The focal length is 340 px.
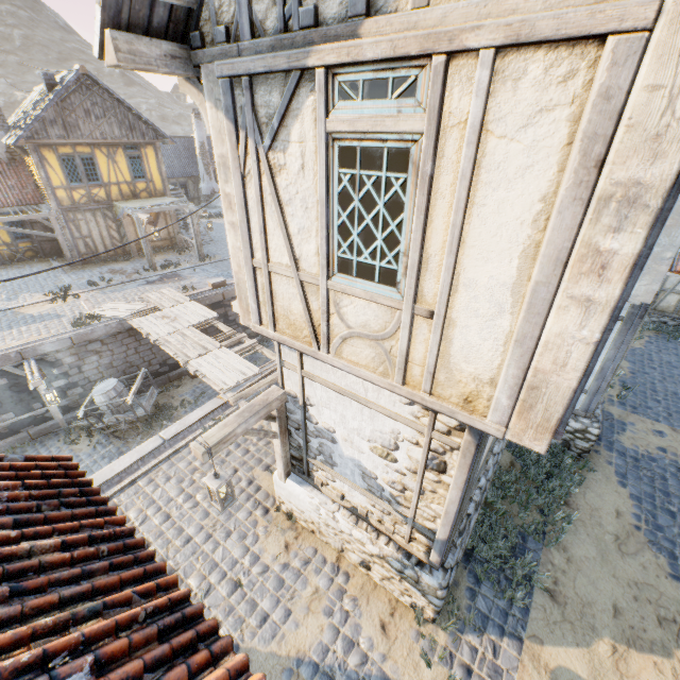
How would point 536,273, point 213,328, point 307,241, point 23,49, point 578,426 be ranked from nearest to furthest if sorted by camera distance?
1. point 536,273
2. point 307,241
3. point 578,426
4. point 213,328
5. point 23,49

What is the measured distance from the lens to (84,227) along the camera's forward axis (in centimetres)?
1841

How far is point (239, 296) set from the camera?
4.76 m

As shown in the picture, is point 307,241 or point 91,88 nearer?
point 307,241

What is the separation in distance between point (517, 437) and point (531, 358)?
0.84m

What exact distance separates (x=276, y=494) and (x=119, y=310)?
1126 centimetres

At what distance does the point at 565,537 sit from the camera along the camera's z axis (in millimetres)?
6379

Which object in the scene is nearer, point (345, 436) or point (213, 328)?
point (345, 436)

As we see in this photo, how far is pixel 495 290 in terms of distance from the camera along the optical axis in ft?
8.79

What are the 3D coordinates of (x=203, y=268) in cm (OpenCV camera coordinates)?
(-755, -396, 1880)

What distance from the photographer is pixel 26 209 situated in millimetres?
17344

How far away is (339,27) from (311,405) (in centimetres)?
427

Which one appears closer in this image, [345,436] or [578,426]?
[345,436]

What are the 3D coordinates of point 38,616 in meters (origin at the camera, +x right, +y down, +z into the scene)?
(-1.99, 1.83, 2.25)

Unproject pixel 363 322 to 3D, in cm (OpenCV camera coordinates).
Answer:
(25, -19, 361)

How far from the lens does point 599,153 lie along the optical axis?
6.48 feet

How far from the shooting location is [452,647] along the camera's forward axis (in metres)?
4.98

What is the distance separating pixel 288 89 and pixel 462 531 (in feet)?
20.6

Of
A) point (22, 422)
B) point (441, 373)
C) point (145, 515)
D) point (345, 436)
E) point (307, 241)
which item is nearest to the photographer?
point (441, 373)

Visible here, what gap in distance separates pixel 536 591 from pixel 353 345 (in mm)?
5413

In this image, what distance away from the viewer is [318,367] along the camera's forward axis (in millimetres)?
4691

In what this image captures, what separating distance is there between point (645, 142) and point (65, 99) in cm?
2257

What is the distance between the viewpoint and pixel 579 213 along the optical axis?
7.03 ft
